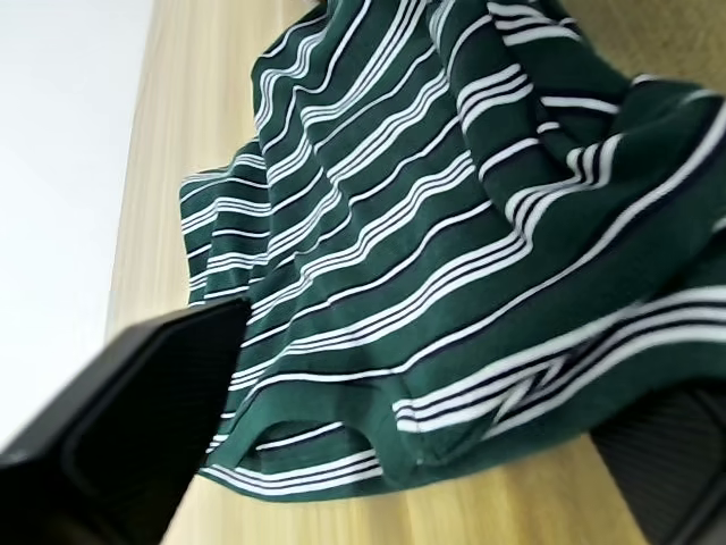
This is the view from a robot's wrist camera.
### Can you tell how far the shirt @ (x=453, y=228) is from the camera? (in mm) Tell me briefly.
133mm or so.

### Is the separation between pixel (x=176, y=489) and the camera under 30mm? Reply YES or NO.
NO.

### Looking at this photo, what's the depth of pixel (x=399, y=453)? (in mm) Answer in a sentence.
The camera is 123mm from pixel (x=399, y=453).

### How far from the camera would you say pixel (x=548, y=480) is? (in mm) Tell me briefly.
Estimated at 111mm.

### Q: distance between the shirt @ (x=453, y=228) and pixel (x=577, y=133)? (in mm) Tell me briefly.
Roughly 49mm in a straight line.

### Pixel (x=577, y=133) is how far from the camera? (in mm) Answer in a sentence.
The camera is 108mm from pixel (x=577, y=133).

